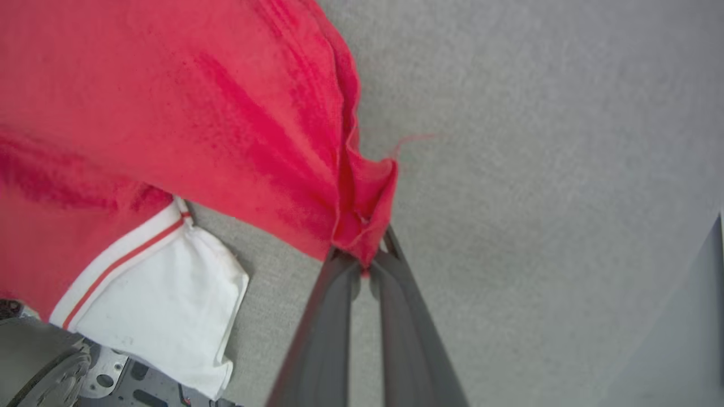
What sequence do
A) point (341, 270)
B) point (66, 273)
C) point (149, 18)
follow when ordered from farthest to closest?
point (66, 273) → point (149, 18) → point (341, 270)

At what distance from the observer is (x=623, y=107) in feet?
0.599

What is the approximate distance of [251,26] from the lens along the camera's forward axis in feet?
0.481

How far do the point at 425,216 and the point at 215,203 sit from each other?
0.128 metres

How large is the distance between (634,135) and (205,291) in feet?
1.014

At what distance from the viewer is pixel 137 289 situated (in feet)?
0.580

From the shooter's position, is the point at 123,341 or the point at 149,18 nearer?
the point at 149,18

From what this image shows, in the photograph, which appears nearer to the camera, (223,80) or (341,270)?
(341,270)

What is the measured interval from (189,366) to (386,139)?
8.11 inches

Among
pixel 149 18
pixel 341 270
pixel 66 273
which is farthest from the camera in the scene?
pixel 66 273

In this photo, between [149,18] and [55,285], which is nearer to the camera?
[149,18]

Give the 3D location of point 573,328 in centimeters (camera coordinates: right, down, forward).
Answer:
(16.4, 10.0, 20.5)

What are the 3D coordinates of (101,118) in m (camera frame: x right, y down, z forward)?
(-0.143, -0.044, 0.148)

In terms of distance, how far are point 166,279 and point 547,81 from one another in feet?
0.901

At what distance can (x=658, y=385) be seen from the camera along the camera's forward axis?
0.228 metres

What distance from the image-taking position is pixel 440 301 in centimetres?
19.1

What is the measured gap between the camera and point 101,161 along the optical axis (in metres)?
0.153

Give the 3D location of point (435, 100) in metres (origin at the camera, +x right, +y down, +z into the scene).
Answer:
(0.046, -0.060, 0.168)

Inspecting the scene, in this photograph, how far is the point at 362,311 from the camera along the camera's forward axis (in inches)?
7.32

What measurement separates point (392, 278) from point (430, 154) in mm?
117

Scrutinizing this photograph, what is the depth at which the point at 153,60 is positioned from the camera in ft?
0.479

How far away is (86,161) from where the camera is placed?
0.504 ft
